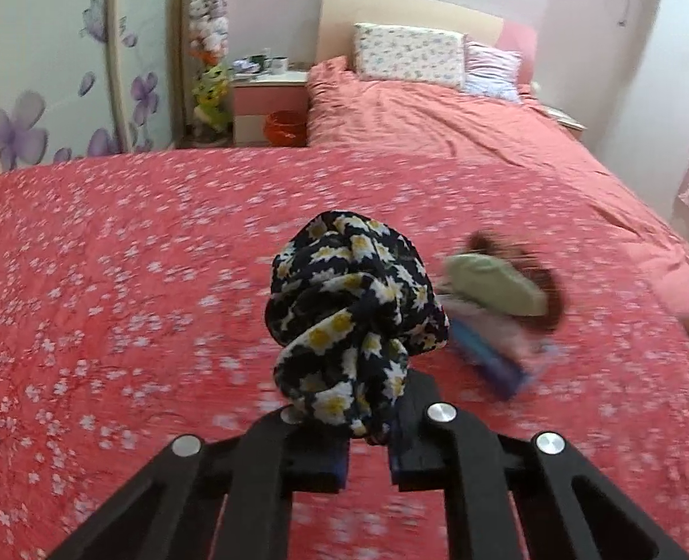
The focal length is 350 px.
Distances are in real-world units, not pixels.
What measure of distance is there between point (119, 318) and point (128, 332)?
16mm

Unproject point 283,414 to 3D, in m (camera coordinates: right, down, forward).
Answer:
(-0.015, 0.033, 0.082)

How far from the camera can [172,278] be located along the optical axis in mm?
247

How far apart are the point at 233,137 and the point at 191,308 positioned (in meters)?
1.876

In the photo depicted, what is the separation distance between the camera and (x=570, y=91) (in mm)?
2049

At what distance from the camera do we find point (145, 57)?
49.19 inches

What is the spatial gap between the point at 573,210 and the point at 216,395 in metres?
0.463

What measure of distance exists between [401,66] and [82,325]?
1.942m

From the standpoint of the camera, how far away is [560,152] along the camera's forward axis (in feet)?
4.302

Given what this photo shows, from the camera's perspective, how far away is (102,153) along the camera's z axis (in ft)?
3.650

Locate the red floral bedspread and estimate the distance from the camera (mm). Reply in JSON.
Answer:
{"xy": [84, 289], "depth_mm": 226}

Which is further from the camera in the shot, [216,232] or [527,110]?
[527,110]

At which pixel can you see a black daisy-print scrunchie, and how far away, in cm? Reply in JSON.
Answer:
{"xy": [353, 320], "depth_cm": 8.3}

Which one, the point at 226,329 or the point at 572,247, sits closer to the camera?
the point at 226,329

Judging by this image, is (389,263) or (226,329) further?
(226,329)

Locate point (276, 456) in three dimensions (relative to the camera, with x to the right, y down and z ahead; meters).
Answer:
(-0.015, 0.038, 0.068)

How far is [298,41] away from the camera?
1735mm

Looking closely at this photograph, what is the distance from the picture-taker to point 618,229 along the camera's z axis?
2.882ft

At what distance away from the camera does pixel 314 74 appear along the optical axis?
1.591 metres
